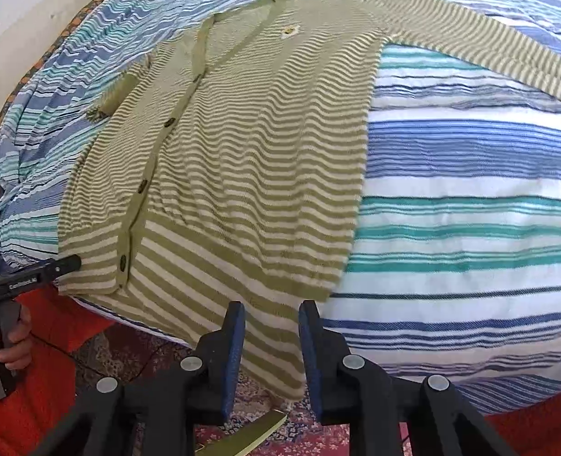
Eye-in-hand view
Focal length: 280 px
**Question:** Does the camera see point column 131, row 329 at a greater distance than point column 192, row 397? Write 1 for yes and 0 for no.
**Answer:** 1

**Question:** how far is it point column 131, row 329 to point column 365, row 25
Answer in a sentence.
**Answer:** The real-world distance between point column 131, row 329 and point column 365, row 25 is approximately 100.4 cm.

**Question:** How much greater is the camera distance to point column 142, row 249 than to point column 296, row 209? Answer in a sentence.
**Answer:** Seen from the camera, point column 142, row 249 lies further off than point column 296, row 209 by about 4.6 cm.

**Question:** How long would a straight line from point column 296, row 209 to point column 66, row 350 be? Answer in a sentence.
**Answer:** The segment joining point column 296, row 209 and point column 66, row 350 has a length of 55.8 cm.

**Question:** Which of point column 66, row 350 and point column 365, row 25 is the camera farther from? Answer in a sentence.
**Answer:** Depth comparison of point column 66, row 350 and point column 365, row 25: the farther is point column 66, row 350.

